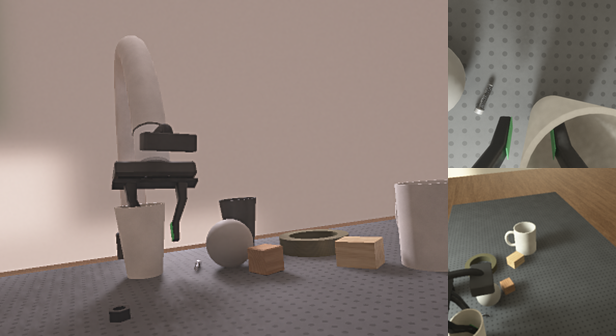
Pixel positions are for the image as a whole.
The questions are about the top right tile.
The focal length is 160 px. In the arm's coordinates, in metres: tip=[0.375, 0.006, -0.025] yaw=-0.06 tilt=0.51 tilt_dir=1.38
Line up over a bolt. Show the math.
Bolt: at (483, 100)
Spot straight below the gripper: (530, 116)
Offset right in the image ≈ -0.044 m
Offset up in the image ≈ 0.009 m
Image right, in the arm's axes = (cos(yaw), sin(yaw)) = (cos(-0.06), sin(-0.06)) = (0.998, -0.060)
Image up, in the arm's axes = (-sin(yaw), cos(yaw)) = (0.060, 0.998)
Move = offset right × image right + offset up × image up = -0.044 × (0.998, -0.060) + 0.009 × (0.060, 0.998) = (-0.043, 0.012) m
New position = tip + move = (0.375, 0.006) + (-0.043, 0.012) = (0.332, 0.018) m
Length of the move = √((-0.043)² + 0.012²) = 0.045 m
Lined up before the move (within 0.02 m)? 0.045 ≥ 0.02, so no
